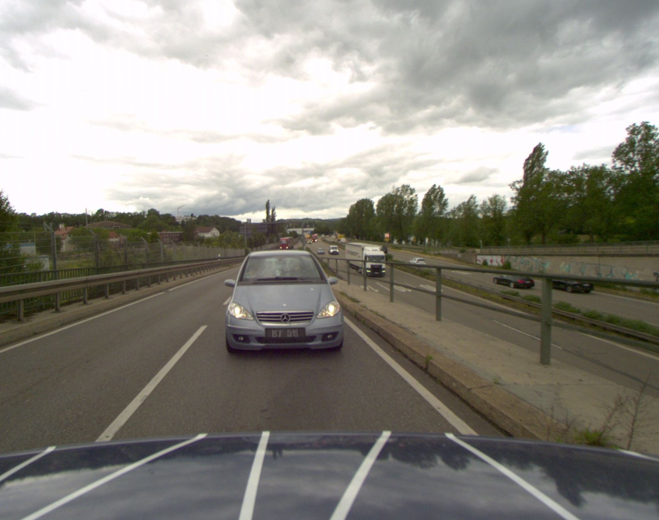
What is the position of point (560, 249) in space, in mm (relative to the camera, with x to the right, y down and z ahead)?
(31955, -1606, 58566)

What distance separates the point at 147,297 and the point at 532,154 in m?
81.6

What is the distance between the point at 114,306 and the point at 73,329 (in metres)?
2.68

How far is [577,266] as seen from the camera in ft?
153

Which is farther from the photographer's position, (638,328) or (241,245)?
(241,245)

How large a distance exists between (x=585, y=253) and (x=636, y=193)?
26399 millimetres

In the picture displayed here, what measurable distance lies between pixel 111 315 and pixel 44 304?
165 centimetres

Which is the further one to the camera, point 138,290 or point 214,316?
point 138,290

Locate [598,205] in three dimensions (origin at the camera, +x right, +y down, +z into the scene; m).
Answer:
(36.52, -7.76, 58.08)

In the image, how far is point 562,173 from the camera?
5950 cm

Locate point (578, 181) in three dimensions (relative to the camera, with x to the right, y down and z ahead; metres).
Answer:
(32.04, -10.53, 54.54)

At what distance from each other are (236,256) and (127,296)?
122 feet

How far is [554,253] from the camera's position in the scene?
49.8 m

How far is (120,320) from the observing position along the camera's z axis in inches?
326

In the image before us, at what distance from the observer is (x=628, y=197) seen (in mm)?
62829

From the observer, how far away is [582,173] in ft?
181

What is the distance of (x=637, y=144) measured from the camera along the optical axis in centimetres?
5375

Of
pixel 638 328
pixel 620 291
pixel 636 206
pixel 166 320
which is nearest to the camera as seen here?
pixel 166 320

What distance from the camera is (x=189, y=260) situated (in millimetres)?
23369

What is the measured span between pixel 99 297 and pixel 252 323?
946 cm

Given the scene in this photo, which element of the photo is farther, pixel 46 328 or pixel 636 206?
pixel 636 206

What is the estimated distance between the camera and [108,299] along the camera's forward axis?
1045 cm

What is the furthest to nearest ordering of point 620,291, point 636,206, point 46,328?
point 636,206 > point 620,291 > point 46,328
